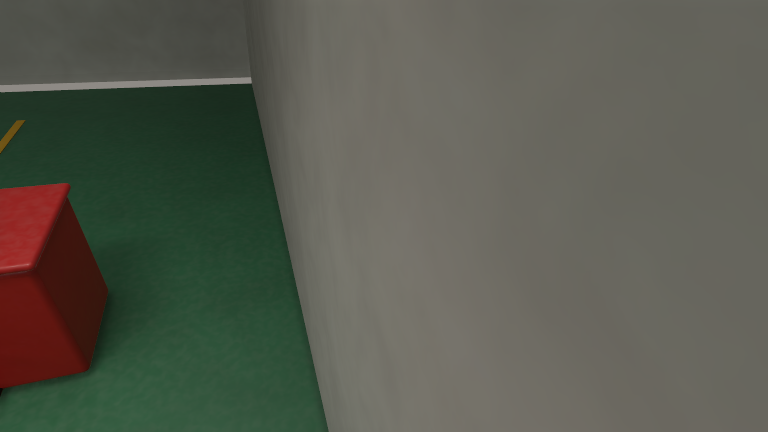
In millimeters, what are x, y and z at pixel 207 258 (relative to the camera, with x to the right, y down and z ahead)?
(-1151, 277, 2789)

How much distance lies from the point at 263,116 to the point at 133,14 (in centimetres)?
238.5

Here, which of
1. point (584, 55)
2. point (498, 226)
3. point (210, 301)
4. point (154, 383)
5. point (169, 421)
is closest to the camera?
point (584, 55)

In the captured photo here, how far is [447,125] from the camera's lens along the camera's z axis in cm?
44.7

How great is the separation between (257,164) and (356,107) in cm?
319.8

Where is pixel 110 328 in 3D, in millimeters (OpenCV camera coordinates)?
(-1474, 606, 2304)

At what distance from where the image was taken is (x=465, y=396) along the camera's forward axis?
0.49m

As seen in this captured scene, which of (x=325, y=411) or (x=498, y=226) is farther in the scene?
(x=325, y=411)

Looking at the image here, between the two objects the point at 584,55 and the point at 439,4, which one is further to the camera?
the point at 439,4

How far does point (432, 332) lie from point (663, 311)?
35.7 cm

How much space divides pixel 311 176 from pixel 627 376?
1258 millimetres

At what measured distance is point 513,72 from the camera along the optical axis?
0.33 metres

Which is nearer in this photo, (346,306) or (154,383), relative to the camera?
(346,306)

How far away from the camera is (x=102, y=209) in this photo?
3.11 m

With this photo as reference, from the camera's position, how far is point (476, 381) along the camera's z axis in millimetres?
459

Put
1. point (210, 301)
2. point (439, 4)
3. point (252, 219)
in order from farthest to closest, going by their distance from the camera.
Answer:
1. point (252, 219)
2. point (210, 301)
3. point (439, 4)

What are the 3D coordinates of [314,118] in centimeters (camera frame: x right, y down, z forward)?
(-20.0, -28.0, 122.9)

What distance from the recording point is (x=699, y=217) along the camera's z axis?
0.21 meters

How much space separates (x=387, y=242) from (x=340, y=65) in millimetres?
387

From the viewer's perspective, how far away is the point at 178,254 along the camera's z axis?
2798 mm

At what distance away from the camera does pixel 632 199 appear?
242mm

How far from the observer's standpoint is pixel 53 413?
192.2 cm

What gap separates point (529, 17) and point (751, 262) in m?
0.21
